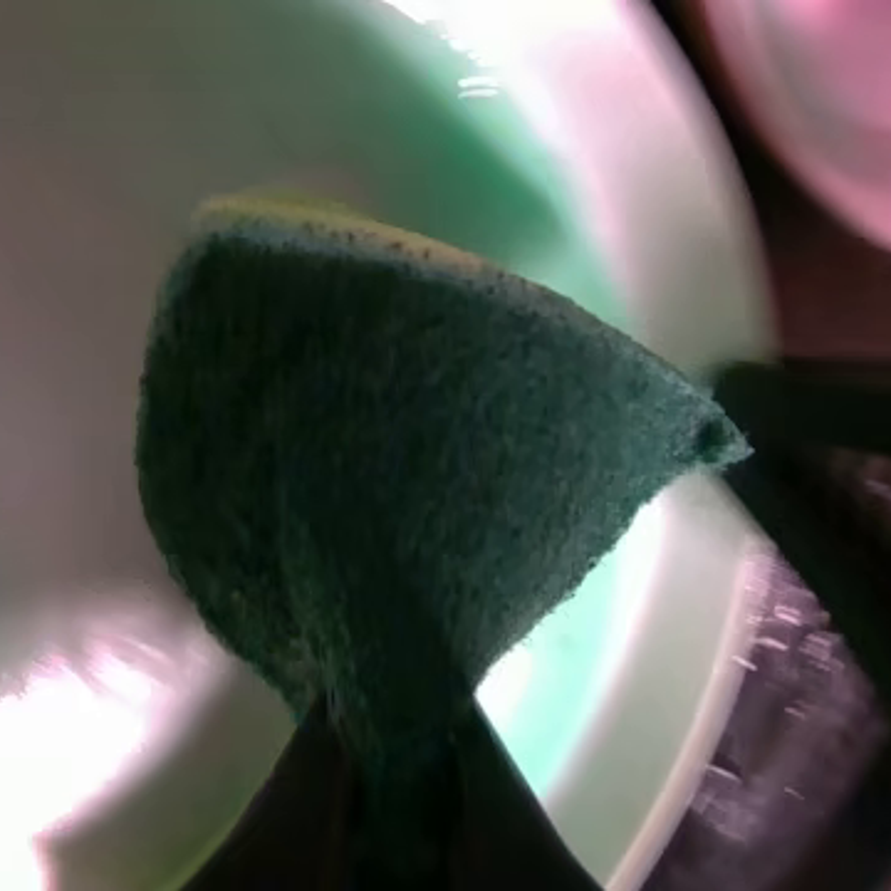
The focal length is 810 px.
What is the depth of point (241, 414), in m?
0.086
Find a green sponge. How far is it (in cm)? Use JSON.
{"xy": [389, 446], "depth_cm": 8.4}
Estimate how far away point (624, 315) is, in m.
0.126
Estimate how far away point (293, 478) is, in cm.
8.6
